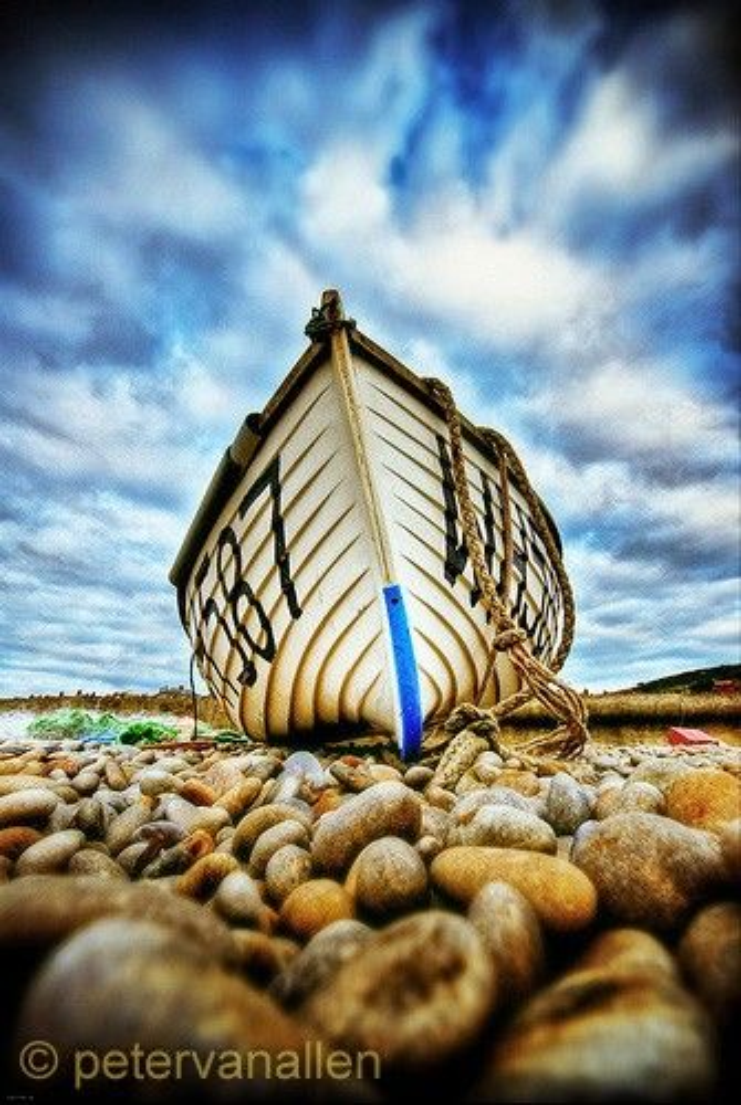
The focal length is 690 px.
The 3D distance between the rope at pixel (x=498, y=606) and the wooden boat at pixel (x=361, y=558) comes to forty centimetres.
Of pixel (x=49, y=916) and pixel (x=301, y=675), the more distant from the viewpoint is pixel (x=301, y=675).
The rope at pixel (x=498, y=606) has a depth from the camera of one hundred eighty-eight centimetres.
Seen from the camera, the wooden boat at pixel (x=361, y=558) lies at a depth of one hundred ninety-four centimetres.
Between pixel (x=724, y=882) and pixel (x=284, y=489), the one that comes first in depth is pixel (x=724, y=882).
